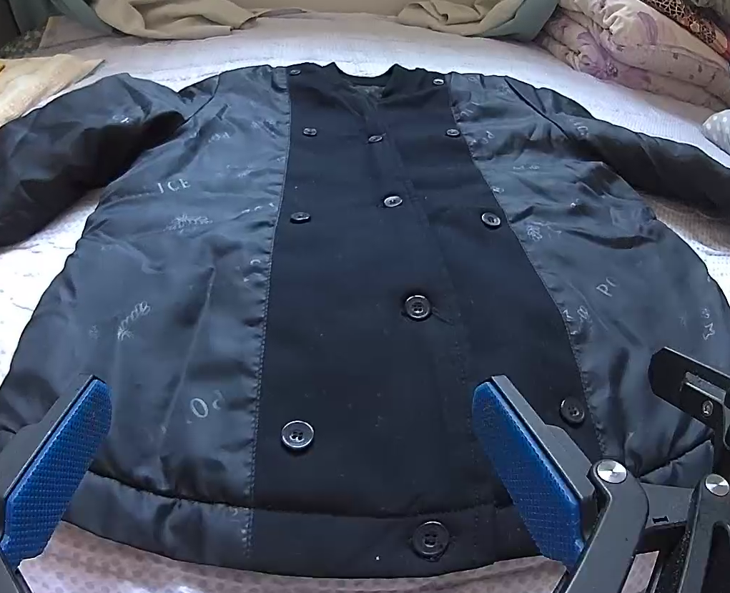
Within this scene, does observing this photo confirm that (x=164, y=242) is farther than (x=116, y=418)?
Yes

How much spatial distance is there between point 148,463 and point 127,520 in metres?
0.03

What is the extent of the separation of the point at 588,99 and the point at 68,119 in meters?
0.73

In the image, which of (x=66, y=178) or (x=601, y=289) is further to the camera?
(x=66, y=178)

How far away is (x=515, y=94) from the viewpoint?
482 millimetres

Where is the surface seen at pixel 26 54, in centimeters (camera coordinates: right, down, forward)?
(-83.3, -60.8, 73.7)

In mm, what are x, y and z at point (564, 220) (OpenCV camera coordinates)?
(157, -54, 315)

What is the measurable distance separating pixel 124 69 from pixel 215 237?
0.61 m

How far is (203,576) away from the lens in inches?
6.09

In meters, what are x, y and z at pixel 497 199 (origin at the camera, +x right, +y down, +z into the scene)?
(0.111, -0.076, 0.345)

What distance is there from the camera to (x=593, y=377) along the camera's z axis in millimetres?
214

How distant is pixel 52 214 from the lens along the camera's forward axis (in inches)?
12.04

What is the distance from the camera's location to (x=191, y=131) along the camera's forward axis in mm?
370

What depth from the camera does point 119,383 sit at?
0.611ft

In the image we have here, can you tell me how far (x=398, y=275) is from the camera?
263mm

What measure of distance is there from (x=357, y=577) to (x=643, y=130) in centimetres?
69.4

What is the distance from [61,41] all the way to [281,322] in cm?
109.1

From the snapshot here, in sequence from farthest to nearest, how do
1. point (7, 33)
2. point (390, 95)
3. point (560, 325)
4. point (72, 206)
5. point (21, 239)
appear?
point (7, 33)
point (390, 95)
point (72, 206)
point (21, 239)
point (560, 325)

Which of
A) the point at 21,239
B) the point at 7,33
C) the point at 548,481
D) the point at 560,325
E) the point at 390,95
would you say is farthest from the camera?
the point at 7,33

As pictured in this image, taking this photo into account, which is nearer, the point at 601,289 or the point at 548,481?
the point at 548,481

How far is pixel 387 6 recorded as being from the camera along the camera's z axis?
95.8 centimetres

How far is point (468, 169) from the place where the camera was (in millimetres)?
388

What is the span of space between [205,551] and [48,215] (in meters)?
0.31
